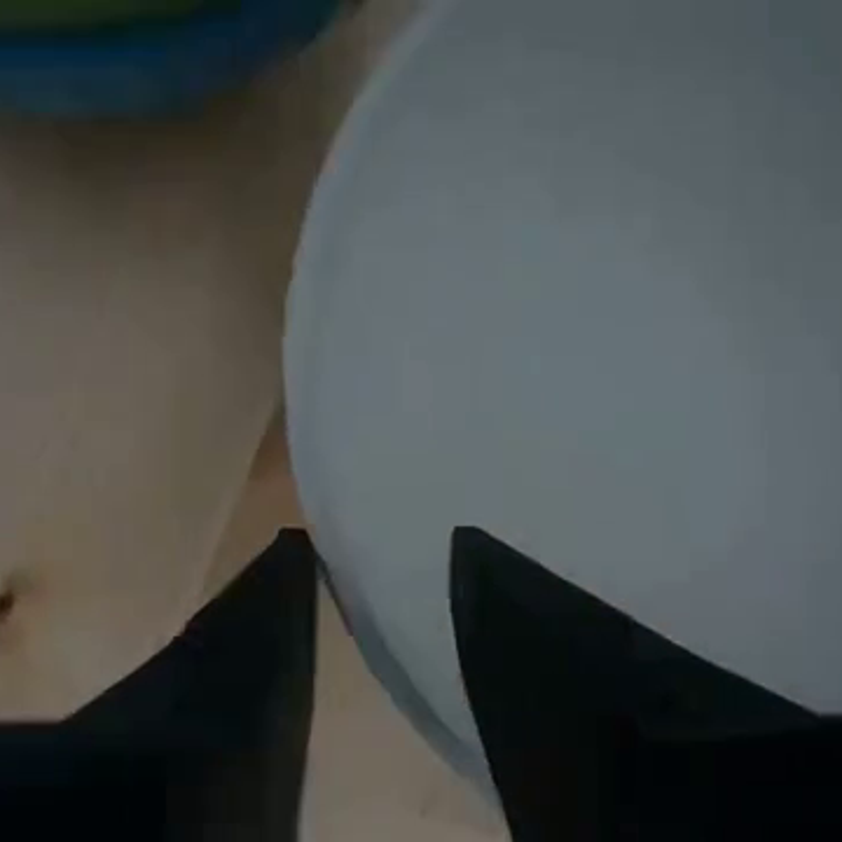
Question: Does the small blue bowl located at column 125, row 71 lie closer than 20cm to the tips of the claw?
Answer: Yep

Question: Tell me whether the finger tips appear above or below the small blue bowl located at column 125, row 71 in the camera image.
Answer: Below

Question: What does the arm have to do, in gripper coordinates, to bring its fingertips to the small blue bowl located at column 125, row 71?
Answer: Left: 3.9cm, then up: 6.7cm, then forward: 2.5cm

